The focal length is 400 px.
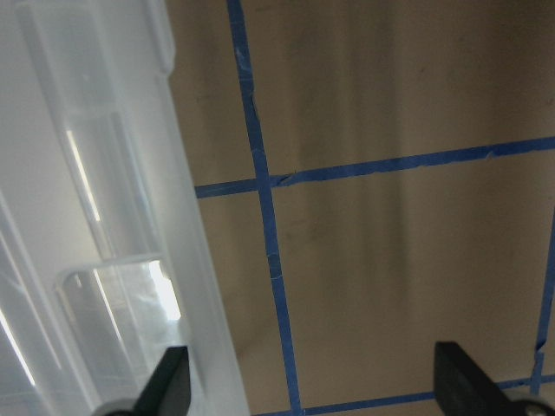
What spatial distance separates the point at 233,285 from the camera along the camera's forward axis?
0.340 metres

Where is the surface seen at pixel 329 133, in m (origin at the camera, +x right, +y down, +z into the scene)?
(0.034, -0.053, 0.297)

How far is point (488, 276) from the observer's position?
0.349m

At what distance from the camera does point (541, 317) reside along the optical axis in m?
0.367

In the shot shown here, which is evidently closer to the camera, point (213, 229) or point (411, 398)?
point (213, 229)

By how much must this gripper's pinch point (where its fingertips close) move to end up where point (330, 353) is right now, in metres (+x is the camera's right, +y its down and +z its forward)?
(0.034, 0.077, 0.211)

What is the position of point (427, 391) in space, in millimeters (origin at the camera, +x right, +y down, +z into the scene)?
(142, 183, 394)

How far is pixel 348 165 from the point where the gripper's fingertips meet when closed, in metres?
0.177

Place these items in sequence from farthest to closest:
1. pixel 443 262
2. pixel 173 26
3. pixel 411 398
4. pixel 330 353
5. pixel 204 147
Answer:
pixel 411 398 → pixel 330 353 → pixel 443 262 → pixel 204 147 → pixel 173 26

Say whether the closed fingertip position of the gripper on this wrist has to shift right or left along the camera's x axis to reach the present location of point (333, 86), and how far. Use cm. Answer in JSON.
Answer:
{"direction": "right", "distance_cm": 2.5}

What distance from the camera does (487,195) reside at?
321 mm

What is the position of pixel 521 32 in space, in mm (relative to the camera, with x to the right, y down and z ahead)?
(167, -121, 278)

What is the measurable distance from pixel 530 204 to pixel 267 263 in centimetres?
22.0

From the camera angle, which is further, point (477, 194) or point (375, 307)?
point (375, 307)

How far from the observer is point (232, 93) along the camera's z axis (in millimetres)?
284

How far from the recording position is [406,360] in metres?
0.378

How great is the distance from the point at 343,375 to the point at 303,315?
0.081m

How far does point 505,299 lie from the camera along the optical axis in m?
0.358

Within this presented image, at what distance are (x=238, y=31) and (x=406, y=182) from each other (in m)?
0.166

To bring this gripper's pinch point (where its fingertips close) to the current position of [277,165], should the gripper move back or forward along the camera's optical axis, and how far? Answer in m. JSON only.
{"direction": "forward", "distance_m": 0.145}

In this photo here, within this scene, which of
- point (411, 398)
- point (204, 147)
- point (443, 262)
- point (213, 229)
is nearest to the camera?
point (204, 147)

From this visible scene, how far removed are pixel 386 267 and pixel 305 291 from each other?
7.2cm

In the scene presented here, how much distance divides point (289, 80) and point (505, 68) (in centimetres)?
15.5

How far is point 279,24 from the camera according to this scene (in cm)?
26.9

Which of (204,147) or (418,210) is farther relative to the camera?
(418,210)

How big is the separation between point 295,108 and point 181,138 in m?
0.085

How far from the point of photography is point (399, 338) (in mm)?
368
